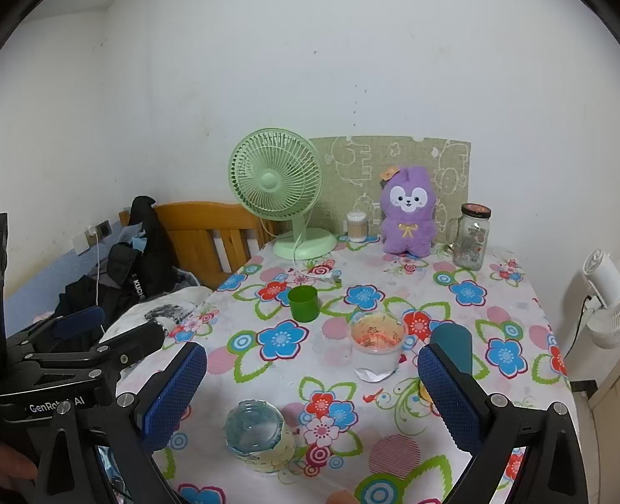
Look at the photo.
Q: Between pixel 309,406 and pixel 308,472, which is nearer the lens?
A: pixel 308,472
Q: What's the range from the camera to pixel 124,281, in cm? Leave out the unit.
A: 80.9
Q: Distance from pixel 309,406 to pixel 246,477, in cm? Leave out the unit.
A: 12.3
